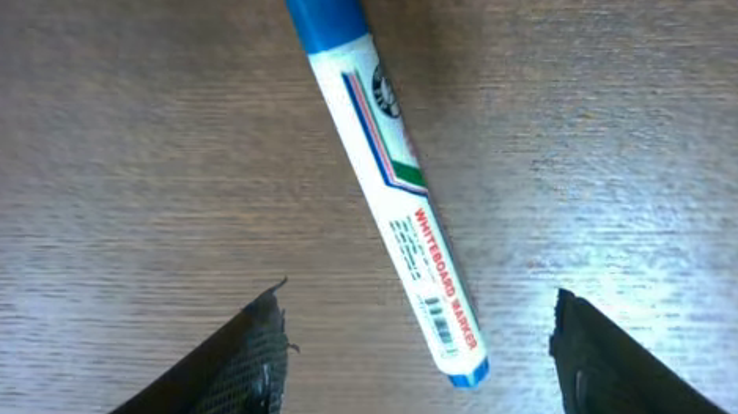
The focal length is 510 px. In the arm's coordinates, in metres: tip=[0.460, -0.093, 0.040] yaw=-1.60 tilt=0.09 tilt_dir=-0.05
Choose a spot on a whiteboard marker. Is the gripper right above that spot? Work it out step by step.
Whiteboard marker: at (378, 136)
Spot straight below the gripper: (423, 228)
Offset right in the picture ≈ -0.010 m
Offset up in the picture ≈ 0.025 m
Picture right, in the arm's axes = (cos(yaw), sin(yaw)) = (cos(-1.60), sin(-1.60)) = (-0.029, -1.000)
Picture up, in the arm's axes = (-sin(yaw), cos(yaw)) = (1.000, -0.029)
Move = offset right * picture right + offset up * picture up = -0.010 * (-0.029, -1.000) + 0.025 * (1.000, -0.029) = (0.025, 0.009) m
Goal = tip + move = (0.460, -0.093) + (0.025, 0.009) = (0.485, -0.084) m
Distance to move = sqrt(0.025^2 + 0.009^2) = 0.027 m
Lined up (within 0.02 m)? 0.027 >= 0.02, so no
